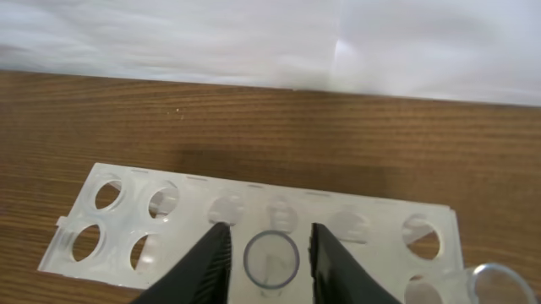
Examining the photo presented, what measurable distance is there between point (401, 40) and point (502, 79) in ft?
0.33

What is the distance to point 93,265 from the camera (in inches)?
4.79

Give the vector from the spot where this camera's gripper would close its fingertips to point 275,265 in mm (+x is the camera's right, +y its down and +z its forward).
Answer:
(1, 19, 21)

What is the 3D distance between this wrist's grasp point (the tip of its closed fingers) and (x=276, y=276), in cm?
3.0

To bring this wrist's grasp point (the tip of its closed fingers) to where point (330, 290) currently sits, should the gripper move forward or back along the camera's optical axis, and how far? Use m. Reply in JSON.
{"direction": "back", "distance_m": 0.026}

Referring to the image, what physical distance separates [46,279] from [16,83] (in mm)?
245

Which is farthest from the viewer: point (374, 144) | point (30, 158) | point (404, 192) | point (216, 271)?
point (30, 158)

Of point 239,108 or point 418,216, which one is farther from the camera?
point 239,108

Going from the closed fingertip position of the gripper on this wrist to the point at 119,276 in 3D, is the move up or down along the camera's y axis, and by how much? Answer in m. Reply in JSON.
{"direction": "down", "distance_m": 0.024}

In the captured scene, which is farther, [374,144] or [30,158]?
[30,158]

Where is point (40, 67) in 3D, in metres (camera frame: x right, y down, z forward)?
(-0.270, -0.102, 0.321)

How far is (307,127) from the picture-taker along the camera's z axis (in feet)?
0.84

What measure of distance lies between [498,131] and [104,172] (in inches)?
12.11

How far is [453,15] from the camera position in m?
0.19

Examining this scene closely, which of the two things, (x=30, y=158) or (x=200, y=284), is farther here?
(x=30, y=158)

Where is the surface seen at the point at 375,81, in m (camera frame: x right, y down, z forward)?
(0.098, -0.069, 0.256)

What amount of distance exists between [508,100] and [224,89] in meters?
0.27

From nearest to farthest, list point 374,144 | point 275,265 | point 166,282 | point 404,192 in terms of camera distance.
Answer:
point 166,282 < point 275,265 < point 404,192 < point 374,144

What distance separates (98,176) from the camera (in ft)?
0.47

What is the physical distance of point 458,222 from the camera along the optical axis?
20.8 centimetres

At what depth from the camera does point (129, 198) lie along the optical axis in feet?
0.45

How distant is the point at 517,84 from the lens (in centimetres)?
23.5

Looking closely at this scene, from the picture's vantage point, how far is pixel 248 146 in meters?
0.25

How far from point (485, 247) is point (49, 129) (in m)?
0.41

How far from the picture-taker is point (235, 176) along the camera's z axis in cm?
23.9

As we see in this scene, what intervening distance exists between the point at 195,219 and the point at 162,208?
0.02 meters

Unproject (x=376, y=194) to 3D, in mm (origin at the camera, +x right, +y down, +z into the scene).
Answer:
(86, 32, 224)
